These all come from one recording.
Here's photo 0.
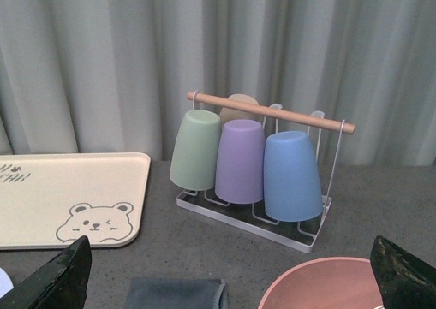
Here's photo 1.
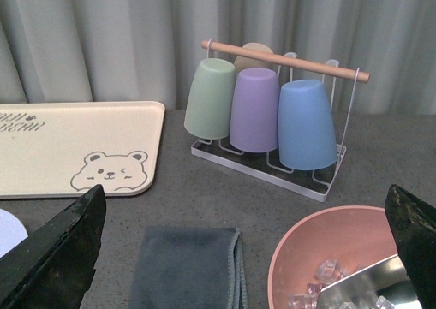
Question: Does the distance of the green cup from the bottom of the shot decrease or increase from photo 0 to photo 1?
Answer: increase

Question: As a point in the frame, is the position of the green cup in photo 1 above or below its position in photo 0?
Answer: above

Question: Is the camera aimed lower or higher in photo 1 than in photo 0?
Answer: lower

